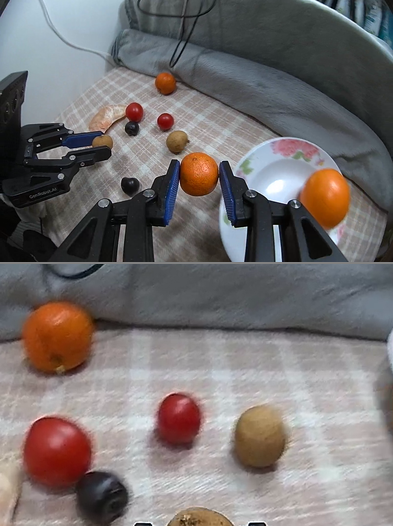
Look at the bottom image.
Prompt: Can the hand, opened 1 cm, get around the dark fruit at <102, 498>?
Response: No.

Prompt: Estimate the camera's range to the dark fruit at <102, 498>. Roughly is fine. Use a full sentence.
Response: The camera's distance to the dark fruit at <102, 498> comes out to 17 cm.

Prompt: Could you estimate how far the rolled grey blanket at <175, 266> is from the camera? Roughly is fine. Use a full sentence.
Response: The depth of the rolled grey blanket at <175, 266> is 25 cm.

